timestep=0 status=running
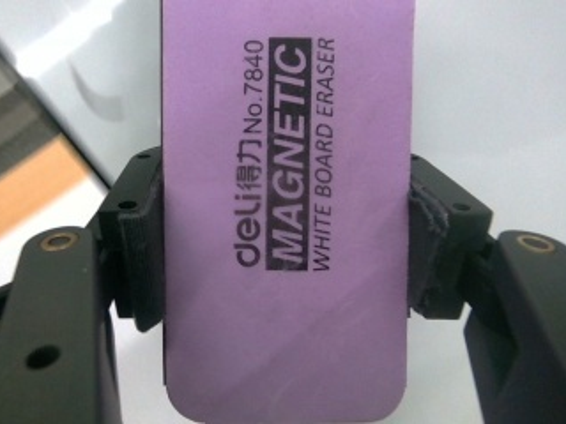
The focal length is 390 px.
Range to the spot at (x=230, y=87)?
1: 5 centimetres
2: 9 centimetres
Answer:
2
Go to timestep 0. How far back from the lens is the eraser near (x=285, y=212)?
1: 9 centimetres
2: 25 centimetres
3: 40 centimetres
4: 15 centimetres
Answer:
1
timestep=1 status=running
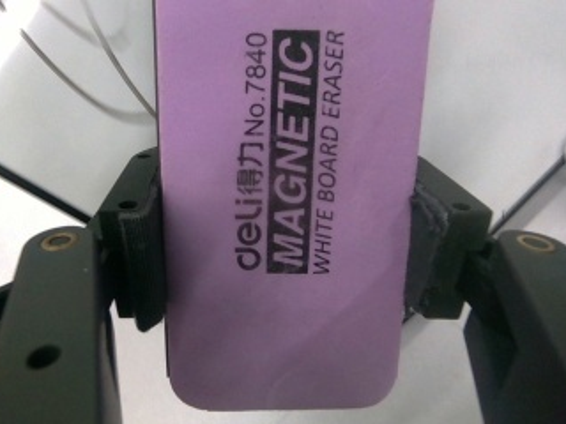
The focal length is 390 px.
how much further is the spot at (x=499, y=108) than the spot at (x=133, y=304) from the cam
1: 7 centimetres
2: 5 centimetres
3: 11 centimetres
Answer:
2
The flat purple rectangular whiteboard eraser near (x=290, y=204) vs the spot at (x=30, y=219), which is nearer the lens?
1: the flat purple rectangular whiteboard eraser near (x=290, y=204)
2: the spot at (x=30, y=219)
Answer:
1
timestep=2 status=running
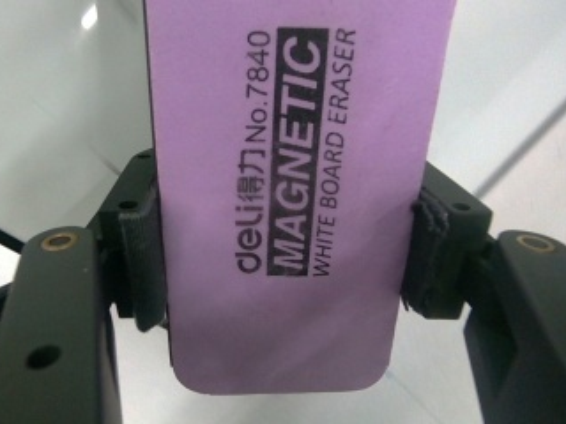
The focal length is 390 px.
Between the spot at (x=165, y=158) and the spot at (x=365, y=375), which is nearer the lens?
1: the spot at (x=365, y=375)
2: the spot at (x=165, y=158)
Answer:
2
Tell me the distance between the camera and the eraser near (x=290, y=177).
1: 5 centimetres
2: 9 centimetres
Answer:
2
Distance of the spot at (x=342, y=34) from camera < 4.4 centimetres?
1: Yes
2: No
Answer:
2
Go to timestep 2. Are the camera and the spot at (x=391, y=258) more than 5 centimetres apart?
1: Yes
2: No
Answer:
1
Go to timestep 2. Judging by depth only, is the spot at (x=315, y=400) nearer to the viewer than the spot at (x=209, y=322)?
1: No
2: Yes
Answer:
1
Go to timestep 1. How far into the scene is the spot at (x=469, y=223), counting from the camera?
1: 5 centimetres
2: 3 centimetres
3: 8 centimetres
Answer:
3
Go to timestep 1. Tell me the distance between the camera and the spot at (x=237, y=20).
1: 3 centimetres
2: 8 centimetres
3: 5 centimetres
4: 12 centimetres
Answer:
2
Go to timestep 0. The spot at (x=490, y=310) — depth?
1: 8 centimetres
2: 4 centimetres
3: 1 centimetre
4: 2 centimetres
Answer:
1
